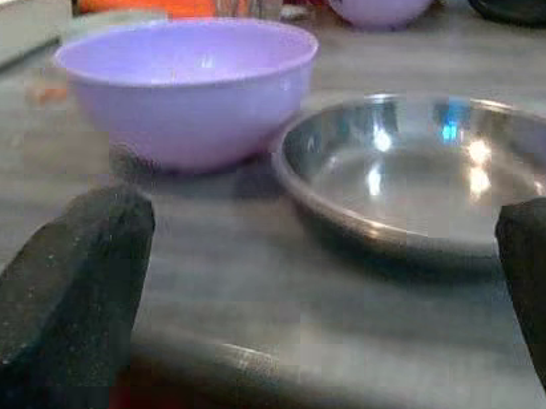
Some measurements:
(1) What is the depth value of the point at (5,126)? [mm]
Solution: 348 mm
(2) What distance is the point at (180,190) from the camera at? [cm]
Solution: 25.8 cm
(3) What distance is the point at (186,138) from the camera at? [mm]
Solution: 260 mm
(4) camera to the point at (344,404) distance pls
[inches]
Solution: 6.2 in
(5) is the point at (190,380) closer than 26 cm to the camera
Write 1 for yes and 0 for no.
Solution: 1
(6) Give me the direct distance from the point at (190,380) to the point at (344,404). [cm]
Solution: 5.2 cm
